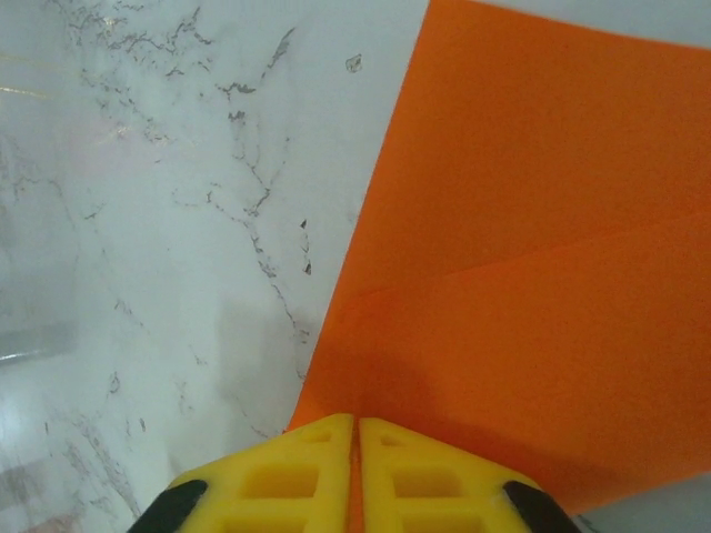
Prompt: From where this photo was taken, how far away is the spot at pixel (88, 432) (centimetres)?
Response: ~21.1 cm

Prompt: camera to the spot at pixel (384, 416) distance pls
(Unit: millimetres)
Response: ~90 mm

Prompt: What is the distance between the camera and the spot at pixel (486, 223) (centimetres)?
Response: ~7.2 cm

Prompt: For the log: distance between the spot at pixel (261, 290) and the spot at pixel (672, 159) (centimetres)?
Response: ~8.9 cm

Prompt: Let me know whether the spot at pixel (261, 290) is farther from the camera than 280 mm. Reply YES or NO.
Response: NO

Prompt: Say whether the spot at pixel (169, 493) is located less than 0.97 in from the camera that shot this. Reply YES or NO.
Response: NO

